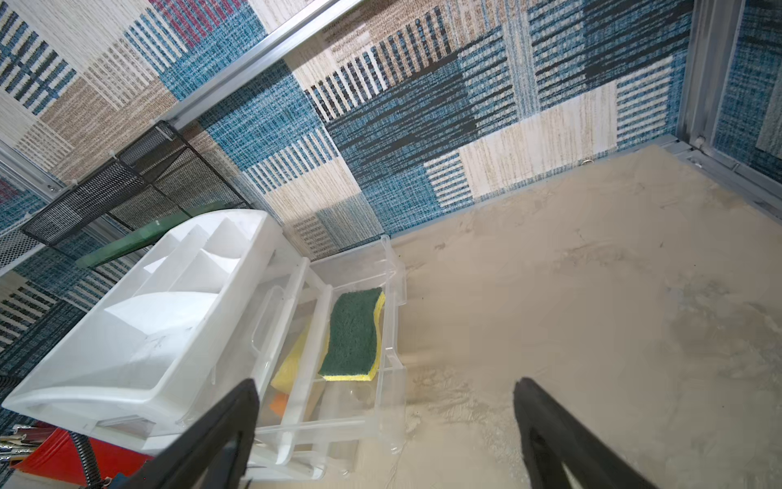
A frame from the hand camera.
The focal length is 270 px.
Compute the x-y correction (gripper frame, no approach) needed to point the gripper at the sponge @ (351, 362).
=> Left by 0.042 m, then down by 0.171 m
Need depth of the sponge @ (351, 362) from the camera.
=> 0.319 m
